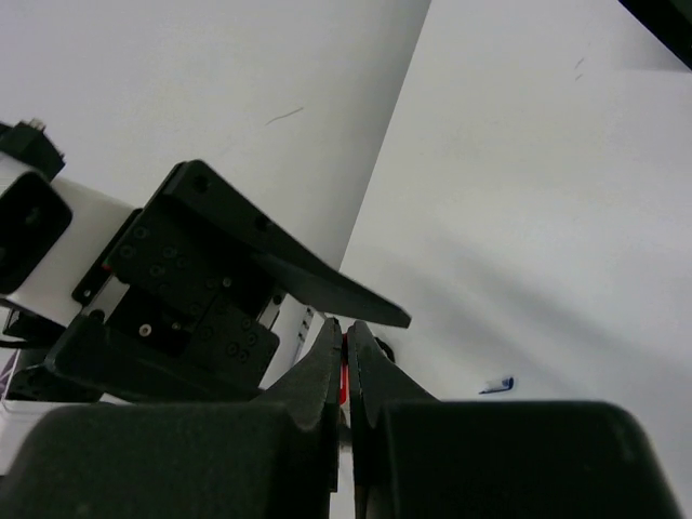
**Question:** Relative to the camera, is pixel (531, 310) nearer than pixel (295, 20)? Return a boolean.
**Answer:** True

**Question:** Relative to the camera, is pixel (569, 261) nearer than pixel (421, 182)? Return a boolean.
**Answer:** True

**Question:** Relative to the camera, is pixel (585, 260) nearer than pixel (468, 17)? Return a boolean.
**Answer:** True

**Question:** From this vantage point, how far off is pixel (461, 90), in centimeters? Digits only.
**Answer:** 61.5

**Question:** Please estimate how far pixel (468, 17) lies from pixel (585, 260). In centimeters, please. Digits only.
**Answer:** 42.6

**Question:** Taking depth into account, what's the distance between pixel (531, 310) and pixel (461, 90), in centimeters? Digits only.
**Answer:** 34.4

